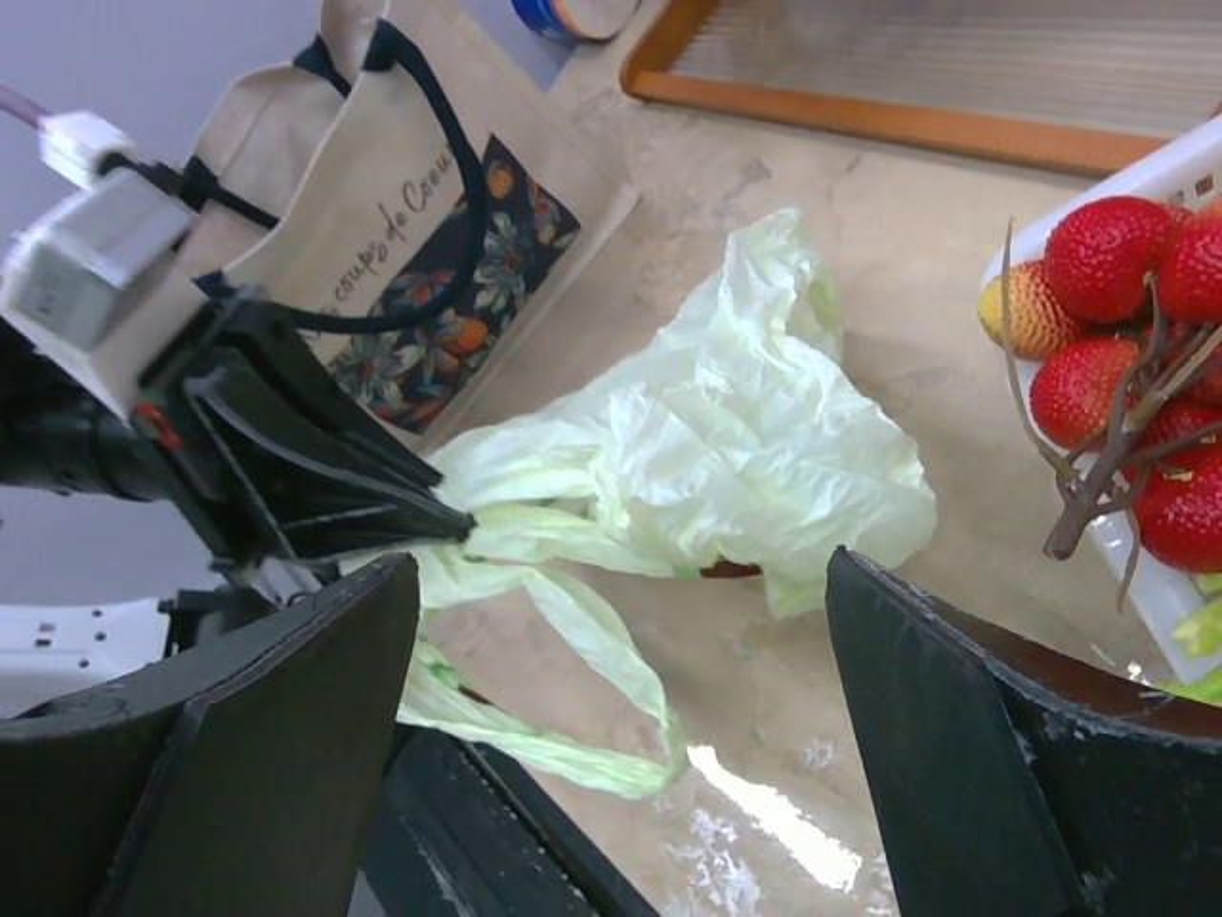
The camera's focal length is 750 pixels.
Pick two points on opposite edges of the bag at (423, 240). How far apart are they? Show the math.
Real span ~ 29.5 cm
Endpoints: (256, 73), (519, 337)
Apparent span = sqrt((519 - 256)**2 + (337 - 73)**2) = 373 px
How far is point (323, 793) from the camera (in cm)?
10.3
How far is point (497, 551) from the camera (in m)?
0.30
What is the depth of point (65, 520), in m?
0.70
